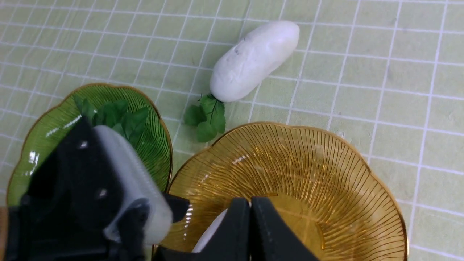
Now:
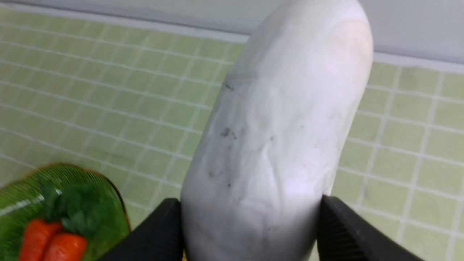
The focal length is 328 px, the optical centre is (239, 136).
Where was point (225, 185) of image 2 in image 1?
moved
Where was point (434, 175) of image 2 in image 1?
[455, 47]
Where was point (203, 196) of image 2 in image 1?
moved
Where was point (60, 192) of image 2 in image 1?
[95, 111]
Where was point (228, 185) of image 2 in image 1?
moved
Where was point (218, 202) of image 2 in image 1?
moved
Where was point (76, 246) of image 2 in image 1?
hidden
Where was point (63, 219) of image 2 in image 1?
hidden
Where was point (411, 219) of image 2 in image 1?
[435, 89]
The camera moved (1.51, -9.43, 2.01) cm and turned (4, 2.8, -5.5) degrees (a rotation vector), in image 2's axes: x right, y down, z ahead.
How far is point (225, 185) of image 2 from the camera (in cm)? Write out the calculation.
In image 1: it moved, so can't triangulate
Estimated depth ≈ 9.7 cm
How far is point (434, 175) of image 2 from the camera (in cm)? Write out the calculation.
In image 1: (455, 47)
Lens distortion: small
Corrected for the turn = (455, 47) rotated by (-4, -2.8, 5.5) degrees = (436, 93)
Shift in y = 93 − 175 = -82 px
Pixels from centre = 93 − 136 = -43 px
Depth = (focal length × move down − pixels from centre × move ahead) ÷ shift = (328 × (-9.43) − (-43) × 2.01) ÷ (-82) = (-3093.04 − (-86.43)) ÷ (-82) = -3006.61 ÷ (-82) = 36.7 cm
